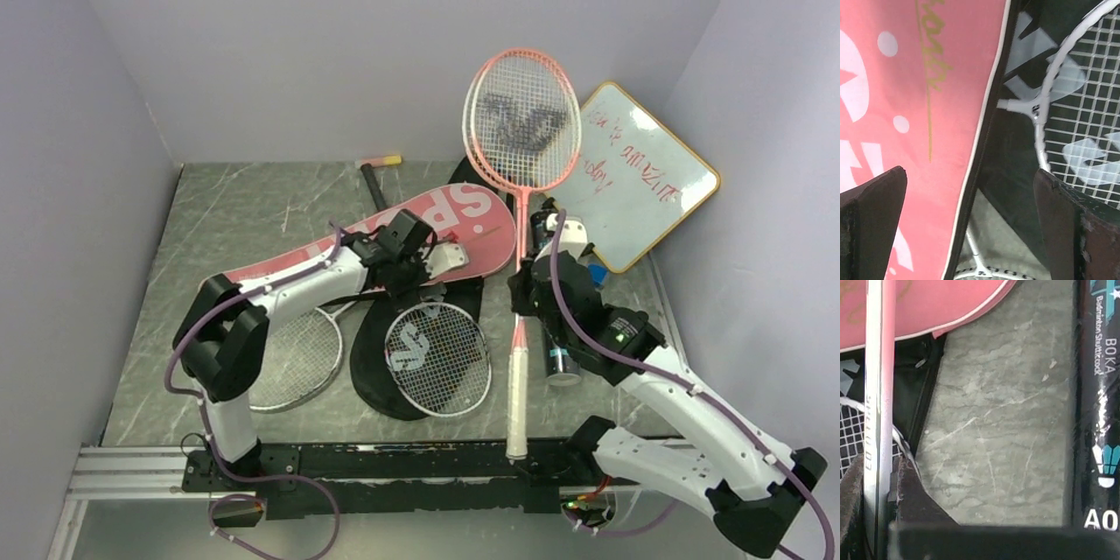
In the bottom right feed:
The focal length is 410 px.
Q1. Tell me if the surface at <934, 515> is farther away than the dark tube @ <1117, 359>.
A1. nope

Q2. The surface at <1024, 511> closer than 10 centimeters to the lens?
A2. nope

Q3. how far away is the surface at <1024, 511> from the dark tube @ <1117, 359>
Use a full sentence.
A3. Between the dark tube @ <1117, 359> and the surface at <1024, 511>, the distance is 14.4 centimeters.

